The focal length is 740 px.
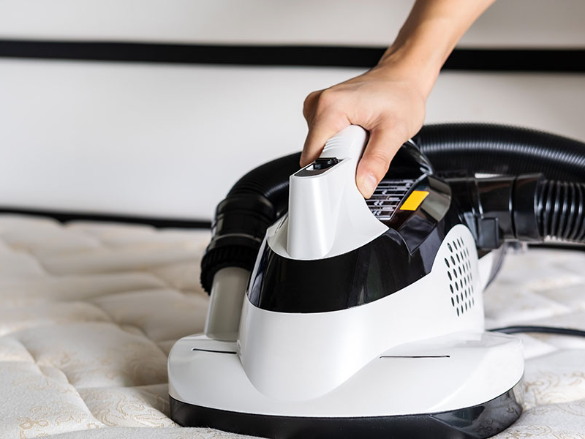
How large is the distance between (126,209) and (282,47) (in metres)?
0.60

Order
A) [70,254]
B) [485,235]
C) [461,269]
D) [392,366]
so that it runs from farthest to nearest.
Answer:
1. [70,254]
2. [485,235]
3. [461,269]
4. [392,366]

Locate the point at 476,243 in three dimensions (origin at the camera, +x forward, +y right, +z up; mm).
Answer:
(922, 224, -29)

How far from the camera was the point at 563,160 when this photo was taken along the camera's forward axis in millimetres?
1120

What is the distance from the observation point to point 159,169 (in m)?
1.96

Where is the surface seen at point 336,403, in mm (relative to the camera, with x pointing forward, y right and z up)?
(594, 34, -147)

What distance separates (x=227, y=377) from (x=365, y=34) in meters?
1.33

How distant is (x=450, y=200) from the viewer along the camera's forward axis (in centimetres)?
78

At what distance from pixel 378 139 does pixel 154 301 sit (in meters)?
0.53

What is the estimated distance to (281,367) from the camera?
23.6 inches

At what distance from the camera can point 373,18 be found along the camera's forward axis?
5.88 ft

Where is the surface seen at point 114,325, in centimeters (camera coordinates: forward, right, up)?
(99, -24, -14)

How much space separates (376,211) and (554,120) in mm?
1272

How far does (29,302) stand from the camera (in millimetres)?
1083

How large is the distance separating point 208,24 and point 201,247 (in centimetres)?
63

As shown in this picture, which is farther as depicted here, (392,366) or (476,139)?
(476,139)

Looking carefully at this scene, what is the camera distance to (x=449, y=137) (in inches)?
43.1

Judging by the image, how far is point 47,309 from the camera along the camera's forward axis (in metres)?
1.04

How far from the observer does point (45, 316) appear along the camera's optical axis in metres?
1.01

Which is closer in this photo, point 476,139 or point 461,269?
point 461,269

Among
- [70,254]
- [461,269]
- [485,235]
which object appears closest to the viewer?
[461,269]

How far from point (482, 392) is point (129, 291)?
0.71m

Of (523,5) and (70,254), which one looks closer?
(70,254)
